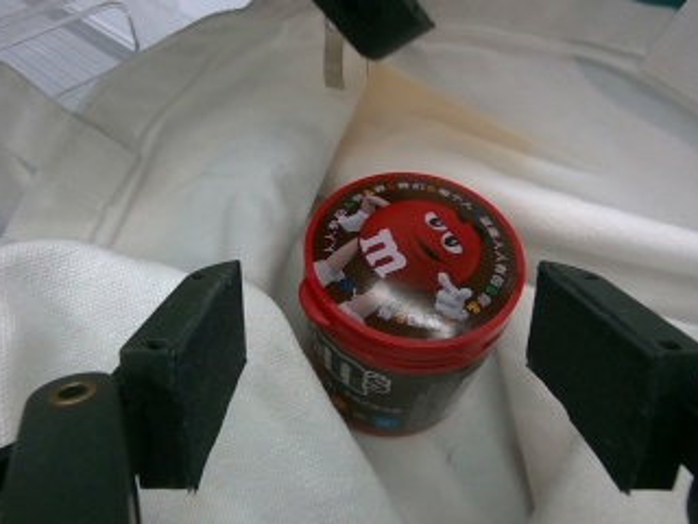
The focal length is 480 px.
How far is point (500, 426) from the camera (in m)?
0.18
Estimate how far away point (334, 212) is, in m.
0.14
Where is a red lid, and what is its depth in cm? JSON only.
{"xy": [411, 289], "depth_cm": 12.6}
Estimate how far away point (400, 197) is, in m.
0.15
